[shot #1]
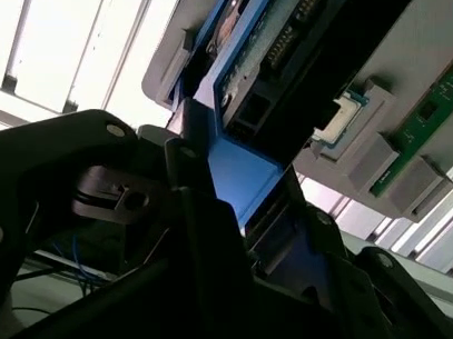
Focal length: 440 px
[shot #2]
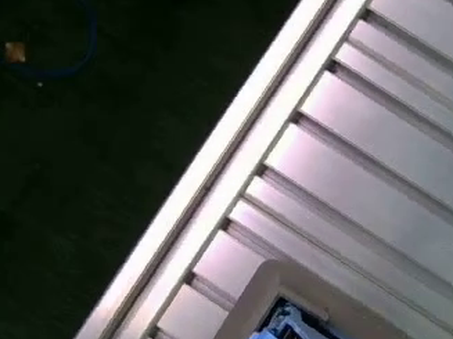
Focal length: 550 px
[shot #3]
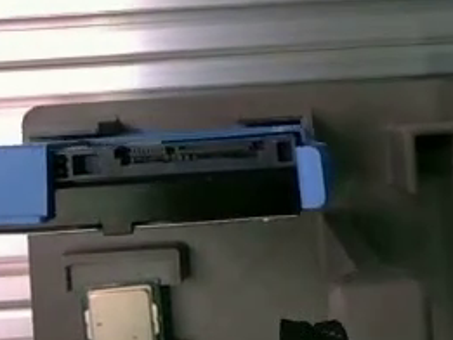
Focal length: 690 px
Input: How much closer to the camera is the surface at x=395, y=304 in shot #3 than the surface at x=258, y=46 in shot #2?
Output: 38.7 inches.
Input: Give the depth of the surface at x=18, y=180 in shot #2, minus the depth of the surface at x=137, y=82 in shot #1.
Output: 36.9 inches.
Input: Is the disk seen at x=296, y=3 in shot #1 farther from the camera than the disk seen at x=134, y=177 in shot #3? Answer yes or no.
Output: No.
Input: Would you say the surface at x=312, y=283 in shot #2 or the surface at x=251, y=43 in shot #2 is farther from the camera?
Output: The surface at x=251, y=43 in shot #2.
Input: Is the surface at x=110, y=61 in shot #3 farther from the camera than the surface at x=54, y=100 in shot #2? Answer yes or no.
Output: No.
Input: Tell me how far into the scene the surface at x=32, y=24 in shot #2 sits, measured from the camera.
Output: 49.4 inches.
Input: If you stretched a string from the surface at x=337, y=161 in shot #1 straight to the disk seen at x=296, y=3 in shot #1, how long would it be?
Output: 7.4 inches.
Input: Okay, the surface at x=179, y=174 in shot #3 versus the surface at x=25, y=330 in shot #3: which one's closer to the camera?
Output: The surface at x=179, y=174 in shot #3.
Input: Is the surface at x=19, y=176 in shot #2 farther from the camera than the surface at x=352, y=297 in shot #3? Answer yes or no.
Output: Yes.
